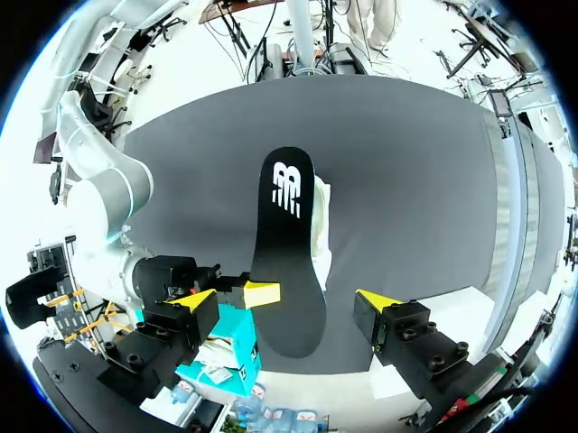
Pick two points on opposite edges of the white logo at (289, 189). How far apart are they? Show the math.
Real size ~ 2.7 cm
Endpoints: (274, 189), (300, 190)
Size in pixels = sqrt((300 - 274)**2 + (190 - 189)**2) = 26 px
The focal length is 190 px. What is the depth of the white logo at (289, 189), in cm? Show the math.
Distance = focal length * real size / size in pixels = 190 * 2.7 / 26 = 19.7 cm
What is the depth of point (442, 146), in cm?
38.9
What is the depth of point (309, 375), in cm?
53.0
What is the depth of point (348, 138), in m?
0.438
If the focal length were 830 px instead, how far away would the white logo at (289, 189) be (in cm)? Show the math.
Distance = focal length * real size / size in pixels = 830 * 2.7 / 26 = 86.2 cm
